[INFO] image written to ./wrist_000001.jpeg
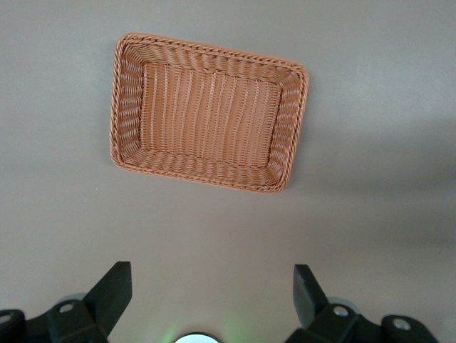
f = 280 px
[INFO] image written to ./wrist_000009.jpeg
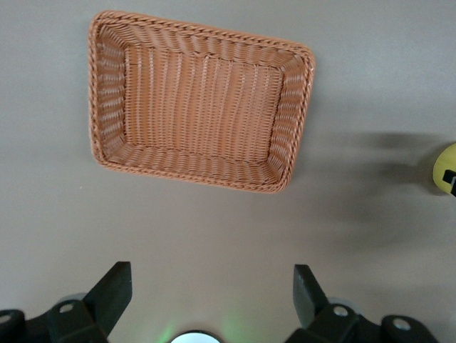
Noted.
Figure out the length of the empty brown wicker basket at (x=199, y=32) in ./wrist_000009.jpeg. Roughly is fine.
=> 34 centimeters.
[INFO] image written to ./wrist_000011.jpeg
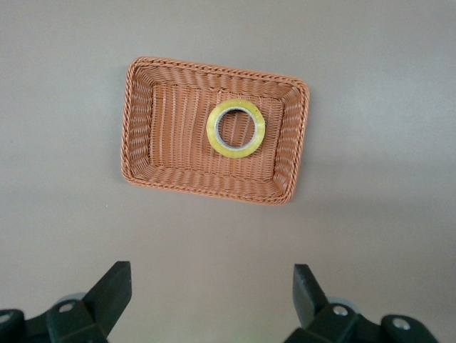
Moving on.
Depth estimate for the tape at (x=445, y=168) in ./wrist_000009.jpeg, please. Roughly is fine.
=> 52 centimeters.
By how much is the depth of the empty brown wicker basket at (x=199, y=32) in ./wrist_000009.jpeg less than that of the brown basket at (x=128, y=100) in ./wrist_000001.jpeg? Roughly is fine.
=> 11 centimeters.
